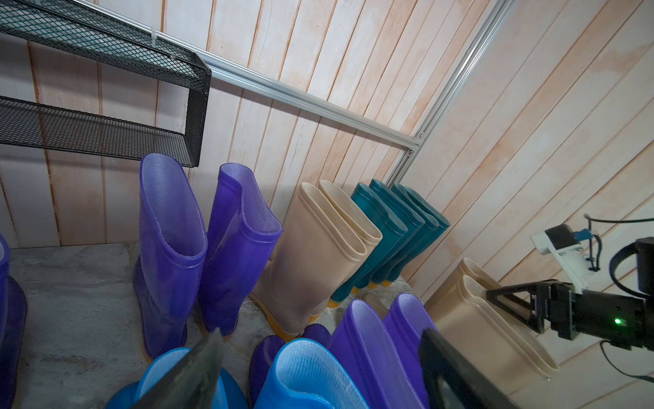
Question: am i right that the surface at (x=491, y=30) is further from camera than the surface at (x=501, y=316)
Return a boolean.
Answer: True

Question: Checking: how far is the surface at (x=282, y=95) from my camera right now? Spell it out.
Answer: Four hundred seventy-five millimetres

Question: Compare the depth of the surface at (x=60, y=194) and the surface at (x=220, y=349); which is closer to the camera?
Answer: The surface at (x=220, y=349)

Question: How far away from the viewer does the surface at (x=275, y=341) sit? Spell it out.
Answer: Four hundred four millimetres

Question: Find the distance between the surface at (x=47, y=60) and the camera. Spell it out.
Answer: Three hundred four millimetres

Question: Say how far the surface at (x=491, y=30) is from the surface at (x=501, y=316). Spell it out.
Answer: Seven hundred forty-four millimetres

